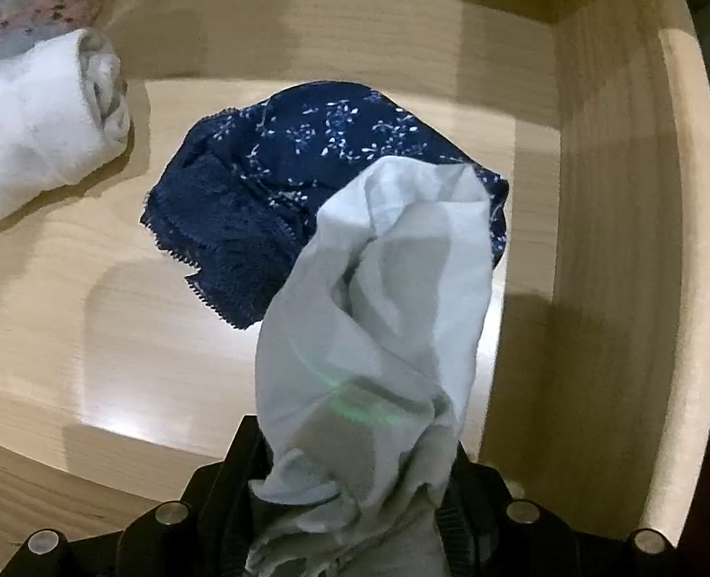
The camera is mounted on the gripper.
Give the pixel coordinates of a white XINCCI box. This image doesn't seem to have a white XINCCI box in it.
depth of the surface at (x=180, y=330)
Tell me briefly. Close to 12.9 cm.
